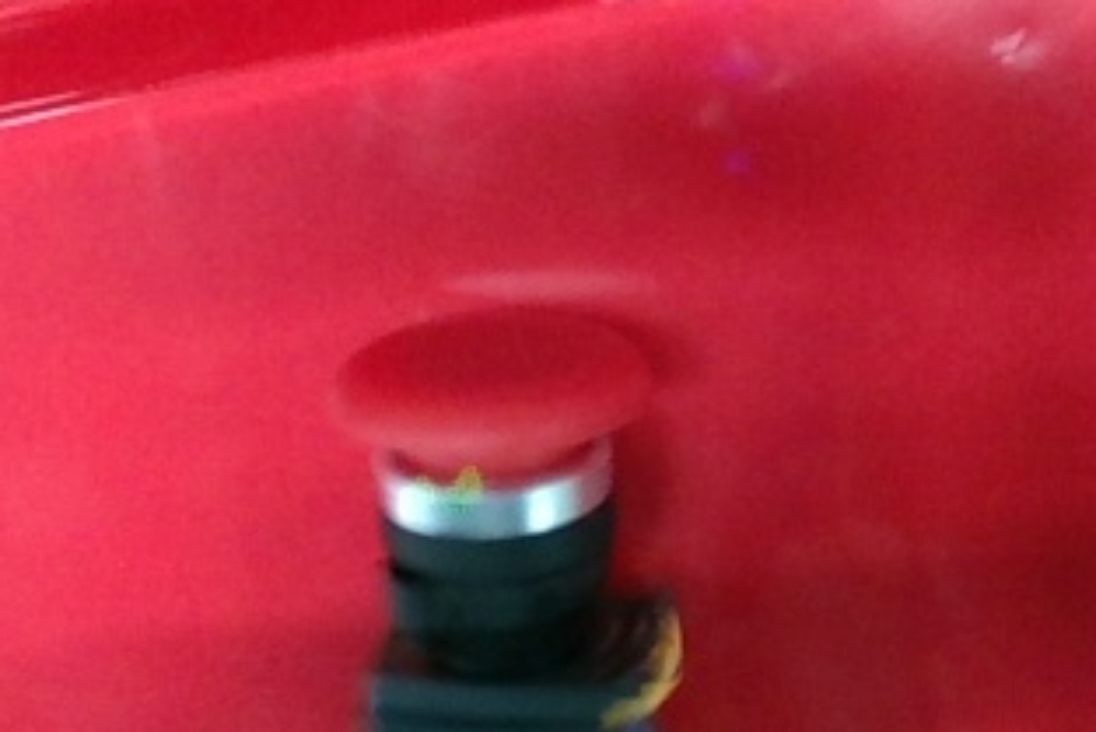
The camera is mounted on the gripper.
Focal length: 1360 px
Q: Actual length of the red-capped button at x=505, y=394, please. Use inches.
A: 1.5 inches
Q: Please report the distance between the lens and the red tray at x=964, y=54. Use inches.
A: 6.5 inches
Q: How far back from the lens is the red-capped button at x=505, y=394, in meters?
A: 0.168 meters
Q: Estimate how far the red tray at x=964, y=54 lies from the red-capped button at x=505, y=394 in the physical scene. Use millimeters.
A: 70 millimeters
